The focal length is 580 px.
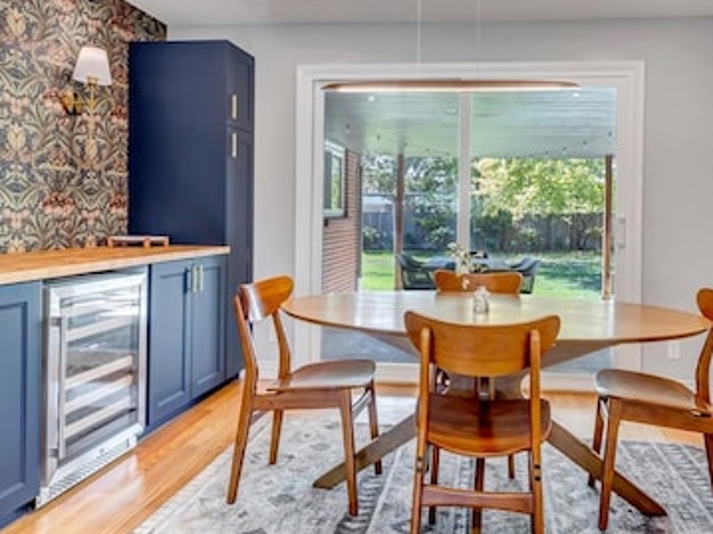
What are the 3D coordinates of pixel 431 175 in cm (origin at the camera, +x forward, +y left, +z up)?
(400, -54, 65)

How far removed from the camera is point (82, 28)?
3441 millimetres

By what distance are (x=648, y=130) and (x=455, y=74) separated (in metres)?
1.32

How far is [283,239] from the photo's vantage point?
4.14 m

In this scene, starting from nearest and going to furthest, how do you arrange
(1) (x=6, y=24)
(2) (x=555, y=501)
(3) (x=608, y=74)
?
(2) (x=555, y=501)
(1) (x=6, y=24)
(3) (x=608, y=74)

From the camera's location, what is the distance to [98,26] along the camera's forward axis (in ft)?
11.7

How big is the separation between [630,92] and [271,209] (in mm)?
2552

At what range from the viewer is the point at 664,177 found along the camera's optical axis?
3516mm

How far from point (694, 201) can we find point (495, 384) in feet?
7.53

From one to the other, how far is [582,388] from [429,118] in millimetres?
2116

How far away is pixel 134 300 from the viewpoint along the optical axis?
301cm

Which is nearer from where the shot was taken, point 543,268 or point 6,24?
point 6,24

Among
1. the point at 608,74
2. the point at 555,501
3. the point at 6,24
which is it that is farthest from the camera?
the point at 608,74

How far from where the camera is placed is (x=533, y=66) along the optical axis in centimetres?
363

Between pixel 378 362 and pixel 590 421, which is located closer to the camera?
pixel 590 421

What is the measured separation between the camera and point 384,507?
7.79 feet

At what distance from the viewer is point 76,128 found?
347 centimetres

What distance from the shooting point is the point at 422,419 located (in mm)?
1746

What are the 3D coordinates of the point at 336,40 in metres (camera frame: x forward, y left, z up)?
(3.93, 0.12, 1.56)

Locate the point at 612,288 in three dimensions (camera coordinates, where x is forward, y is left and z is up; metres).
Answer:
(3.70, -1.71, -0.14)

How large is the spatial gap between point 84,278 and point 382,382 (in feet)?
6.86

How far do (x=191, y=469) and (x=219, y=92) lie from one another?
2178 mm

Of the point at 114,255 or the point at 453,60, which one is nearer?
the point at 114,255
